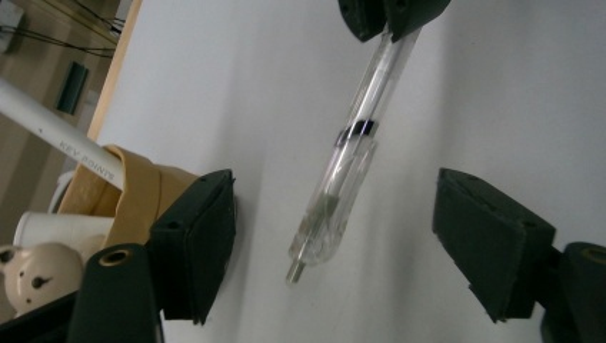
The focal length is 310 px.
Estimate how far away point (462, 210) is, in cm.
8.2
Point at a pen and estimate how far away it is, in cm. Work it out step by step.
Pixel: (319, 236)
Opposite edges: (334, 147), (370, 162)
Size in the image = √((370 - 334)² + (162 - 147)²) = 39 px
True size ≈ 1.3 cm
Depth = focal length · true size / size in the image = 310 · 1.3 / 39 = 10.3 cm
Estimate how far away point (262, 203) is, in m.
0.197
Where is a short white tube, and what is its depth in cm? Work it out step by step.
Pixel: (22, 109)
Opposite edges: (53, 145), (68, 123)
Size in the image = √((68 - 53)² + (145 - 123)²) = 27 px
True size ≈ 1.3 cm
Depth = focal length · true size / size in the image = 310 · 1.3 / 27 = 14.9 cm
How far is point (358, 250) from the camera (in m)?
0.153
